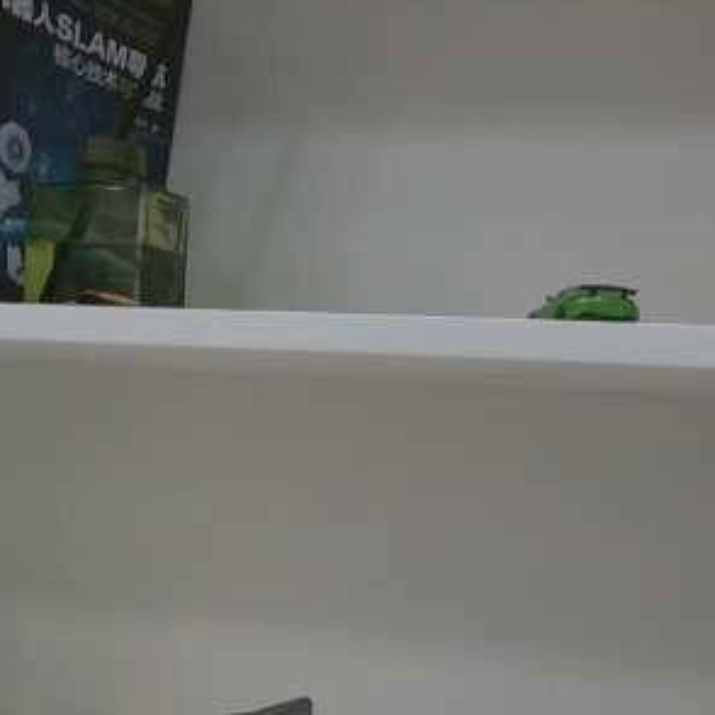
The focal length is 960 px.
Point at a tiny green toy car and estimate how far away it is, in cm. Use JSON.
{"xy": [584, 302], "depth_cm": 44.9}
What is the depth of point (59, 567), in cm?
74.6
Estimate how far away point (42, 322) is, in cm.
46.9
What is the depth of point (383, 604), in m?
0.69
